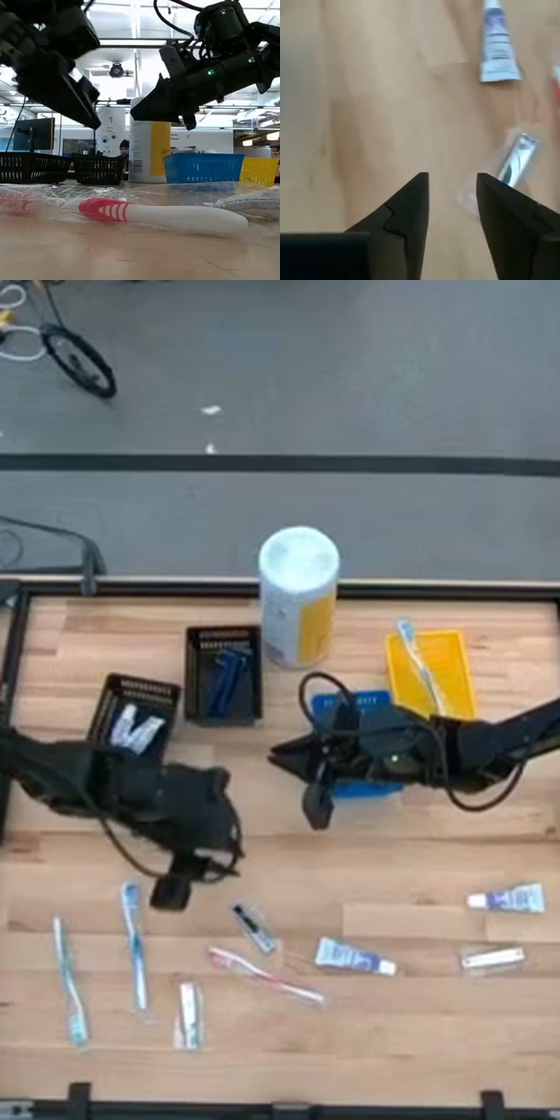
Measured against the foil-wrapped sachet near [516, 158] and the small white tube near [496, 53], the gripper tips sit closer to the foil-wrapped sachet.
